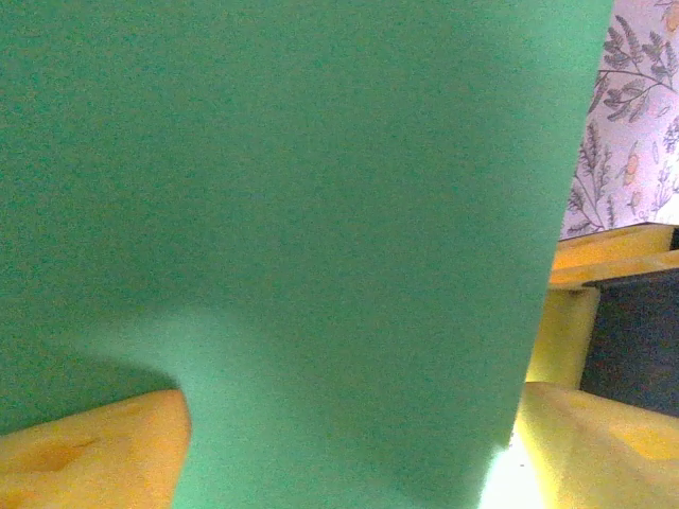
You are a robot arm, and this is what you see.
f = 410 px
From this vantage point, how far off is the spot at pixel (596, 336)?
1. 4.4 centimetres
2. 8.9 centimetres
2.
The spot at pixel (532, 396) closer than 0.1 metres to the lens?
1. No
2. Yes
2.
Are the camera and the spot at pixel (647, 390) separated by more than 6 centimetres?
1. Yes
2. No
1.
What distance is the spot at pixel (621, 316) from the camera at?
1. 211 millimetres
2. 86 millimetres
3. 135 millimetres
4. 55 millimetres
2.
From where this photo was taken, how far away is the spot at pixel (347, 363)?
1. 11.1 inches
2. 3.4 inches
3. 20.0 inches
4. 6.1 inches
2.
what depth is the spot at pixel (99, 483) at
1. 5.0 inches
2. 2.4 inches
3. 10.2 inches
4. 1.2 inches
2.
